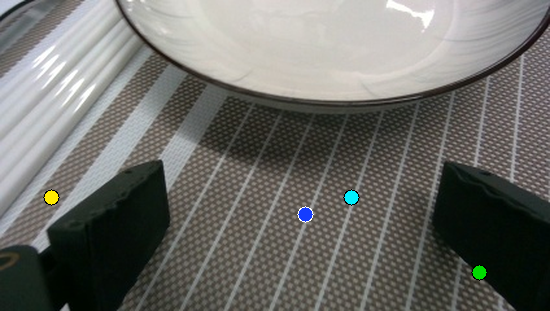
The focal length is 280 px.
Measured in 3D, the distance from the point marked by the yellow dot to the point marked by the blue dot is 9.4cm.
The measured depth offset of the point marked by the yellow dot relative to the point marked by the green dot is 3.3cm.
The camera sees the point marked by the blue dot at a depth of 9.9cm.
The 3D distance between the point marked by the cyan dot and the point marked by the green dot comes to 4.2cm.
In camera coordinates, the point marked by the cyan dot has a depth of 10.1cm.
